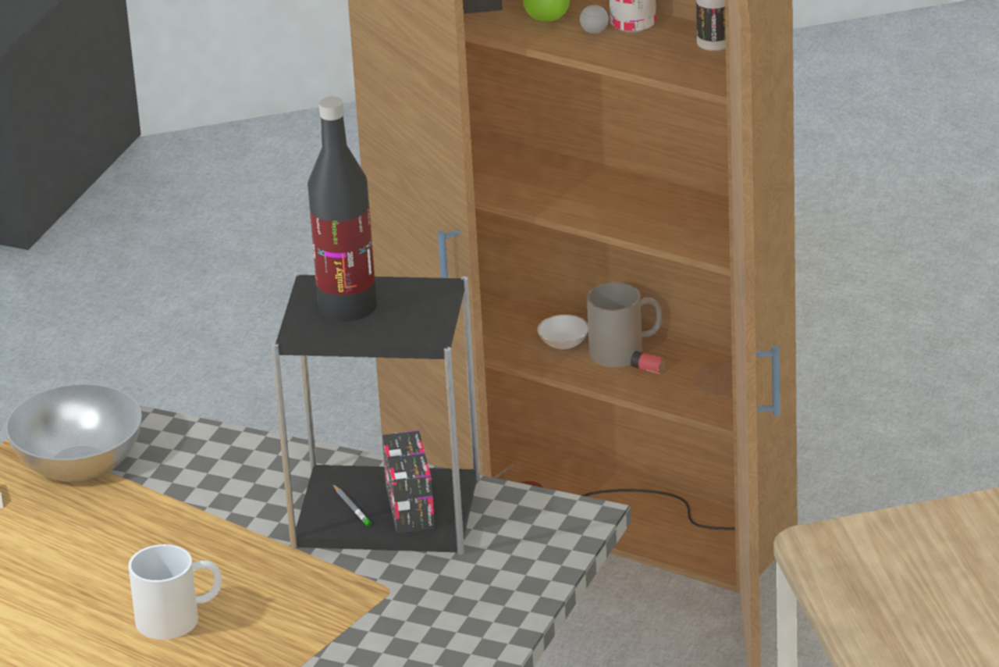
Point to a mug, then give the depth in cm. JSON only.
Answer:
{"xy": [167, 590], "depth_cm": 500.6}

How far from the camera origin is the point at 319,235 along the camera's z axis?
5010mm

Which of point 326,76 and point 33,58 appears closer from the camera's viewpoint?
point 33,58

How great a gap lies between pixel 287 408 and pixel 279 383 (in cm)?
171.6

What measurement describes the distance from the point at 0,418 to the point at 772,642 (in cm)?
147.1

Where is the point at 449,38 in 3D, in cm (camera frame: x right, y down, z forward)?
(-7.3, -43.3, 580.0)

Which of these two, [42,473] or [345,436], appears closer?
[42,473]

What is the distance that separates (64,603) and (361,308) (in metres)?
0.548

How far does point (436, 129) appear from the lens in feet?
19.480

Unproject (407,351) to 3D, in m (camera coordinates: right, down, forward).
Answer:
(-0.117, 0.022, 5.011)

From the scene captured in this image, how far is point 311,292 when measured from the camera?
5.132m

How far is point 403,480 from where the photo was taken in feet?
16.881

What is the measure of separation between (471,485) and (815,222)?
2.060 metres

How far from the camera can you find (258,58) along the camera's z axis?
756.3 centimetres

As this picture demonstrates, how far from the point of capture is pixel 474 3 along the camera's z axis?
602.9 centimetres

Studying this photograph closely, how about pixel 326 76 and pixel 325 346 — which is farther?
pixel 326 76

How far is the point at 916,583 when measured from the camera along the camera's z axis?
5.491 m

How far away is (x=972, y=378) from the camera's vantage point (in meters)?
6.745

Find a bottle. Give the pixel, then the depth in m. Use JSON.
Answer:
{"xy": [340, 223], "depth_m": 4.989}
